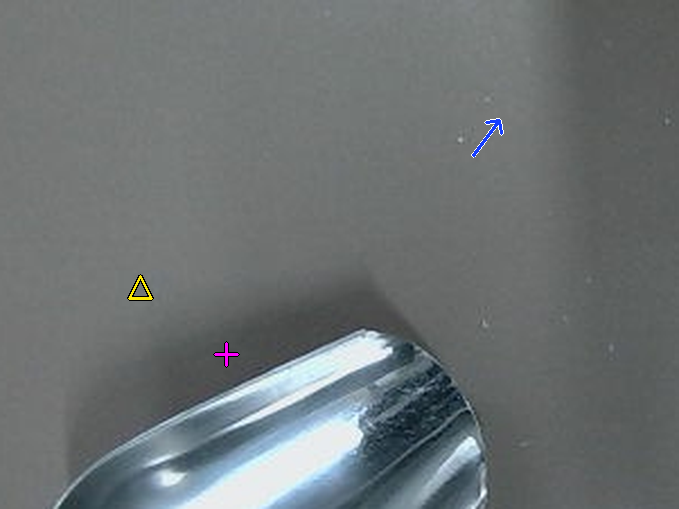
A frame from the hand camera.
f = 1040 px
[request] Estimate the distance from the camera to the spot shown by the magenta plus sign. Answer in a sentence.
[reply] The spot shown by the magenta plus sign has a depth from the camera of 14 inches.
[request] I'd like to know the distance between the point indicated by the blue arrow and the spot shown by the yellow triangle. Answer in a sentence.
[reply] The vector from the point indicated by the blue arrow to the spot shown by the yellow triangle has a length of 5 inches.
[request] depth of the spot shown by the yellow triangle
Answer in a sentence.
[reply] The depth of the spot shown by the yellow triangle is 14 inches.
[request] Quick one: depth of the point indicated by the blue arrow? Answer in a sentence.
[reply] The distance between the camera and the point indicated by the blue arrow comes out to 14 inches.
